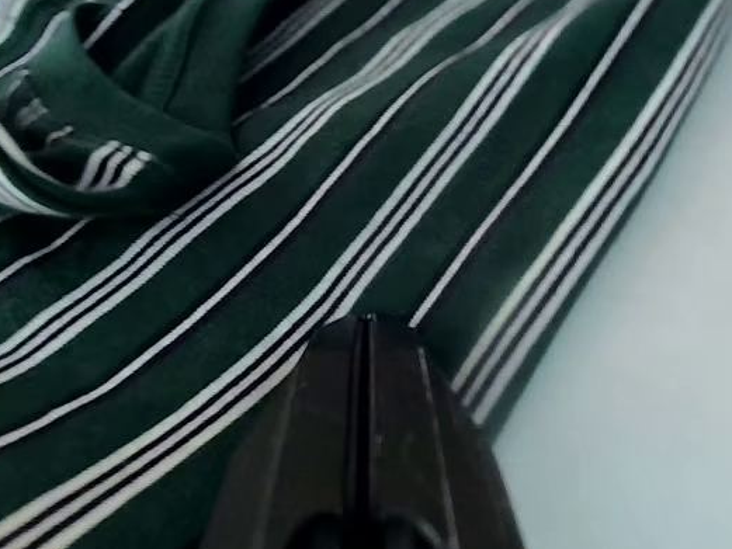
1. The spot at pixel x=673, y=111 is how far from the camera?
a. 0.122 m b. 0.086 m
a
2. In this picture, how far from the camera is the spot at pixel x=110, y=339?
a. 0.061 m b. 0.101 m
b
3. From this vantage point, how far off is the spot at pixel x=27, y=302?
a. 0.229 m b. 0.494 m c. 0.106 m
c
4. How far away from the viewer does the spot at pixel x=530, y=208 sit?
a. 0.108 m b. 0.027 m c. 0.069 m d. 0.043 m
a
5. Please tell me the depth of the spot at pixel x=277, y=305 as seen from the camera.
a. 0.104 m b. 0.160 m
a
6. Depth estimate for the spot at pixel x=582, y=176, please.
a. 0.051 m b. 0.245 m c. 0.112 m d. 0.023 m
c
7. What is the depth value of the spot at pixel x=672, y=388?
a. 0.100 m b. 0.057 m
a
